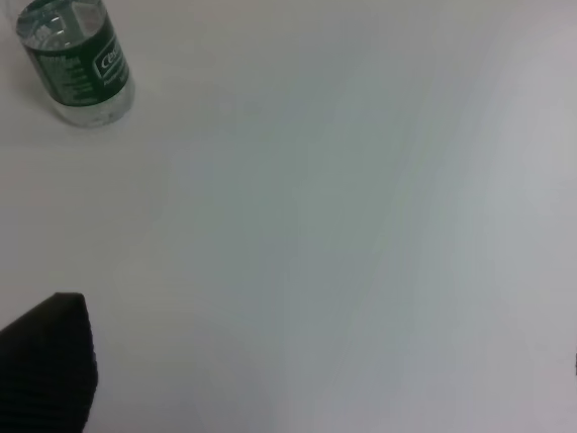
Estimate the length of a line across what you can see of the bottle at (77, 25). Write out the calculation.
Actual size ≈ 5.5 cm
Edges: (24, 47), (107, 14)
Size in pixels = √((107 - 24)² + (47 - 14)²) = 89 px
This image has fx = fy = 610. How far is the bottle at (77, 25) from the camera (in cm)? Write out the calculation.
Depth = focal length × actual size / size in pixels = 610 × 5.5 / 89 = 37.7 cm
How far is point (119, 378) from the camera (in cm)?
33.7
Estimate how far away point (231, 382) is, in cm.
33.6
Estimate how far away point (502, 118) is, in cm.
45.4
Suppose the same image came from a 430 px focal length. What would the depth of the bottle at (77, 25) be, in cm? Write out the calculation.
Depth = focal length × actual size / size in pixels = 430 × 5.5 / 89 = 26.6 cm
